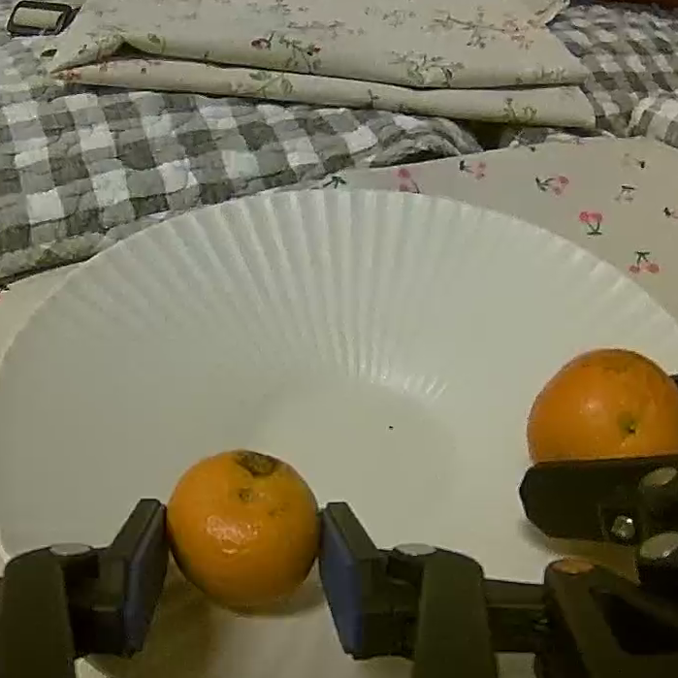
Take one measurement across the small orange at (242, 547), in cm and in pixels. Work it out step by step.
Actual span: about 3.5 cm
Opposite edges: (242, 450), (242, 612)
Span in the image = 612 - 450 = 162 px
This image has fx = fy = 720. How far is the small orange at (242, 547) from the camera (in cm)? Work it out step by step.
Depth = focal length * actual span / span in the image = 720 * 3.5 / 162 = 15.6 cm
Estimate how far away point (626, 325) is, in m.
0.22
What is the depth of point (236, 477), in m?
0.15
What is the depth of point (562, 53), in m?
0.38
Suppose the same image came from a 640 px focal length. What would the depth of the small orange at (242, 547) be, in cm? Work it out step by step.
Depth = focal length * actual span / span in the image = 640 * 3.5 / 162 = 13.8 cm
